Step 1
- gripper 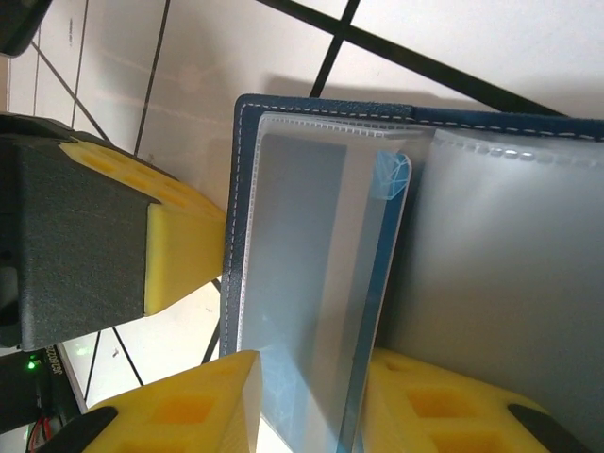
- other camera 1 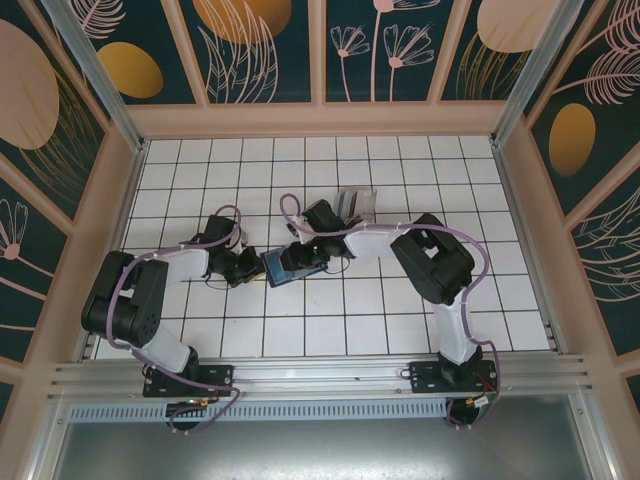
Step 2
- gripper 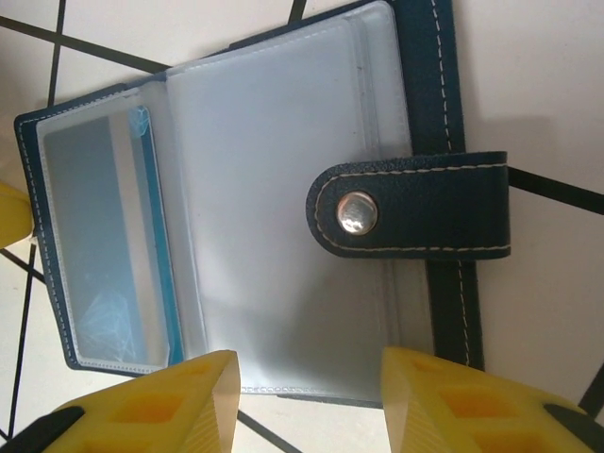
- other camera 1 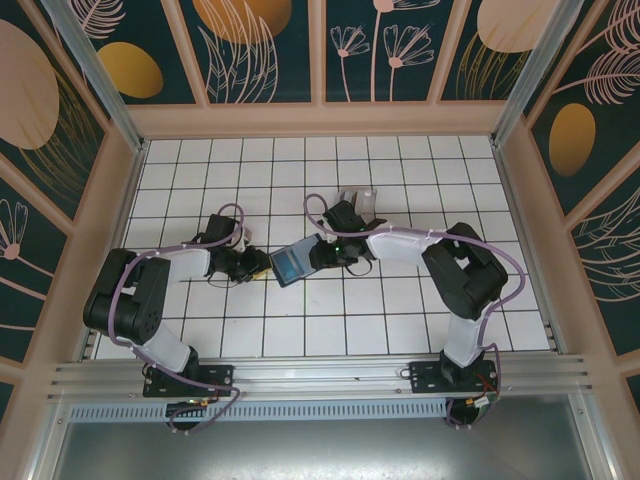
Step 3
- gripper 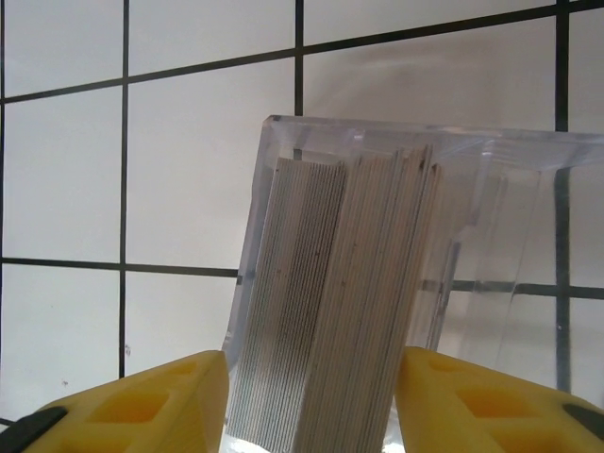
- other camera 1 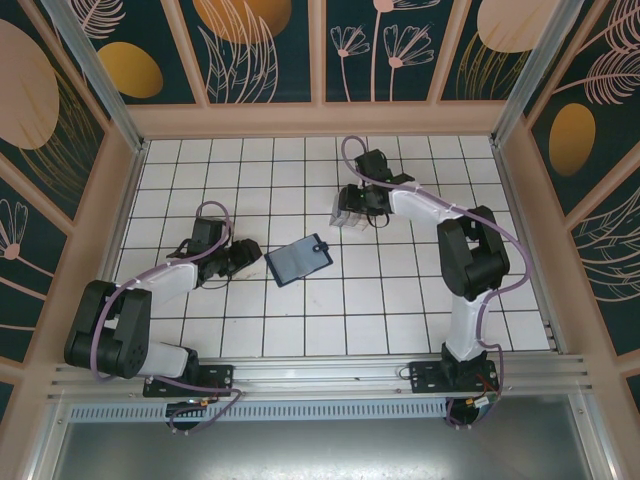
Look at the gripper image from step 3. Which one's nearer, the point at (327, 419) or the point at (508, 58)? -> the point at (327, 419)
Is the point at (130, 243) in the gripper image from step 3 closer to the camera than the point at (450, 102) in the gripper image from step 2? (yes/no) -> no
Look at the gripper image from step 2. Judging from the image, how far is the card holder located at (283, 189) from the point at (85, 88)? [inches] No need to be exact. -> roughly 4 inches
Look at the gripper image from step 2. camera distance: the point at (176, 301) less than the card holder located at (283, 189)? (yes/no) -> no
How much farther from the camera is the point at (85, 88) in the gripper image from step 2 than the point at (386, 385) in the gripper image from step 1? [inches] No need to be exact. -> 3 inches
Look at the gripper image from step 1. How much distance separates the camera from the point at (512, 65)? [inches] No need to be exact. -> roughly 3 inches
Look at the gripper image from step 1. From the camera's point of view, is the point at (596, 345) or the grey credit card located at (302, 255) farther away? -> the grey credit card located at (302, 255)
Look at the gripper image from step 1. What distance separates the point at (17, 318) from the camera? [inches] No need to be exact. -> roughly 4 inches
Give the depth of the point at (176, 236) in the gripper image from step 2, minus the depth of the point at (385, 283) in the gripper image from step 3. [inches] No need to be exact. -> 1 inch
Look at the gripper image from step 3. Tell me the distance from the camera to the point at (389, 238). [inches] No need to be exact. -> roughly 4 inches
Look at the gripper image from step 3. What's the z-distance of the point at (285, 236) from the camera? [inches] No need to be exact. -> roughly 4 inches
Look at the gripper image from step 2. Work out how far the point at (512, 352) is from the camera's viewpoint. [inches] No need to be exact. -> roughly 3 inches
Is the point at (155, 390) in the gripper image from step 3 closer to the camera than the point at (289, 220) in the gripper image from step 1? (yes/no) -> yes
